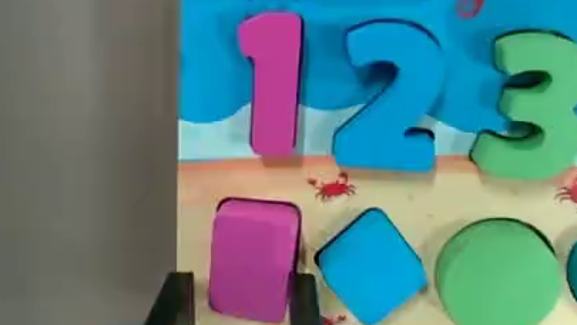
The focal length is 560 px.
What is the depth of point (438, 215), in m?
0.151
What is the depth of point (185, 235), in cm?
15.6
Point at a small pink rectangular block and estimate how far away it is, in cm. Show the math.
Location: (257, 233)
Edges: (246, 318), (259, 202)
Size in pixels = √((259 - 246)² + (318 - 202)²) = 117 px
Actual size ≈ 3.3 cm
Distance = focal length · actual size / size in pixels = 560 · 3.3 / 117 = 15.8 cm
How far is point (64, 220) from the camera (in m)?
0.166
